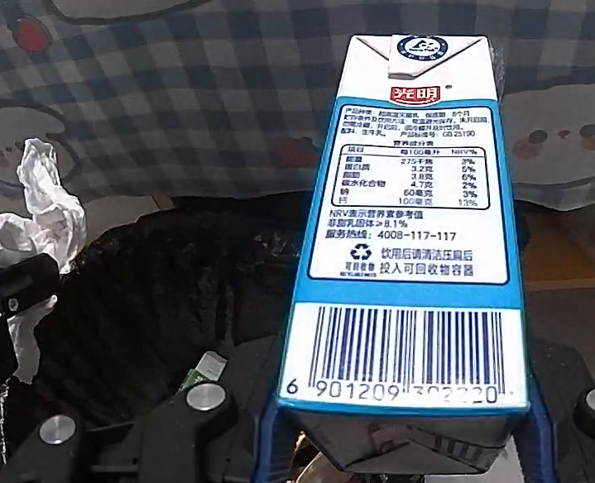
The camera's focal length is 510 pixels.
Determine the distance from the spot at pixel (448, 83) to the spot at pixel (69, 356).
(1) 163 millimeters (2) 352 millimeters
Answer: (2)
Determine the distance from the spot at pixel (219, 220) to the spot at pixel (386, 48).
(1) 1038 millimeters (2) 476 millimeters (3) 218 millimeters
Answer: (3)
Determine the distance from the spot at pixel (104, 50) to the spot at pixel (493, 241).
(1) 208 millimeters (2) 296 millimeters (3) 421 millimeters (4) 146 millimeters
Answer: (1)
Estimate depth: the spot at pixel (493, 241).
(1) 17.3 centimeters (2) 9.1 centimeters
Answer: (2)
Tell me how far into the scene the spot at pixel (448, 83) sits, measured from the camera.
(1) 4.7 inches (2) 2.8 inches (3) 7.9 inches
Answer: (1)
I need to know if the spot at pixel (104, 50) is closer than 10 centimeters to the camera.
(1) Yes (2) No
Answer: (2)
